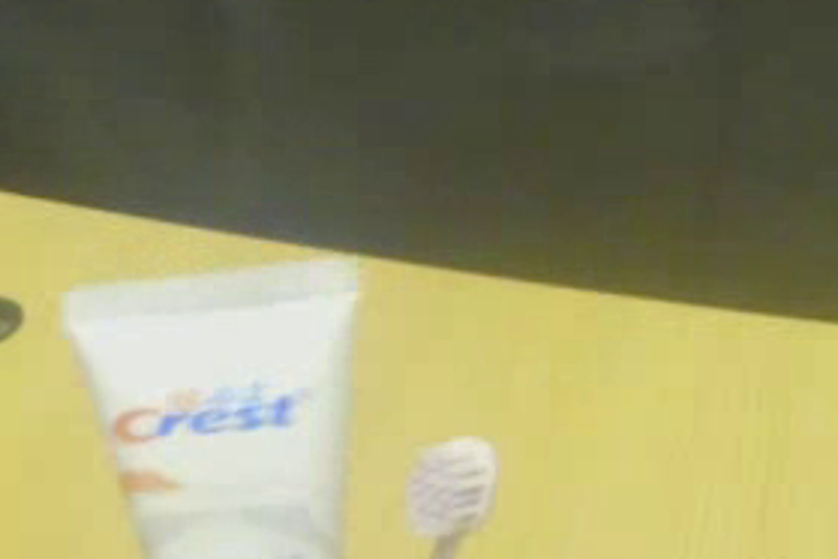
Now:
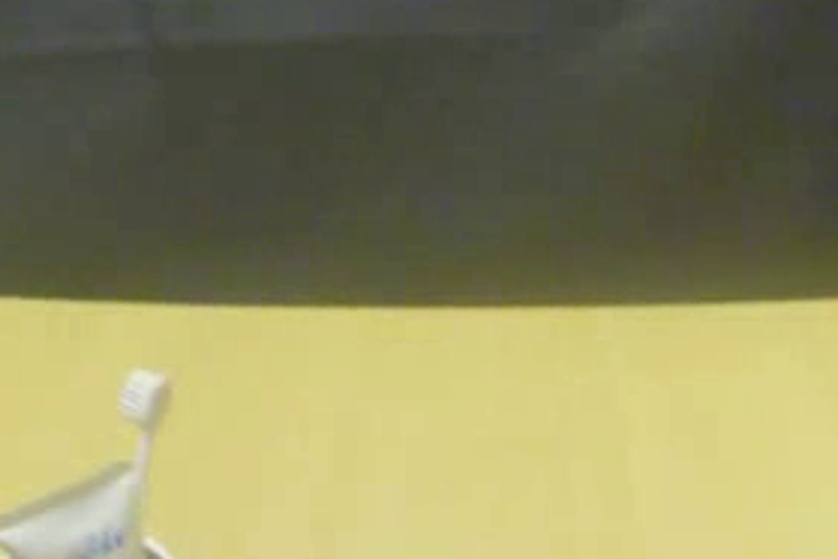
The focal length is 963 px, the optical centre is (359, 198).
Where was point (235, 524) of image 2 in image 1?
out of view
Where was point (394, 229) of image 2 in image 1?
out of view
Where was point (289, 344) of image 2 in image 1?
out of view
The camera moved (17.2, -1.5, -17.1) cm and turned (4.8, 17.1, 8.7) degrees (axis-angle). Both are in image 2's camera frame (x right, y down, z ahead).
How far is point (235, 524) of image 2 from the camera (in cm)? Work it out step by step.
Same point in image 1: out of view, so can't triangulate
Depth by eye ≈ 46.5 cm
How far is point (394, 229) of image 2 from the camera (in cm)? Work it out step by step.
Same point in image 1: out of view, so can't triangulate
Depth by eye ≈ 69.5 cm
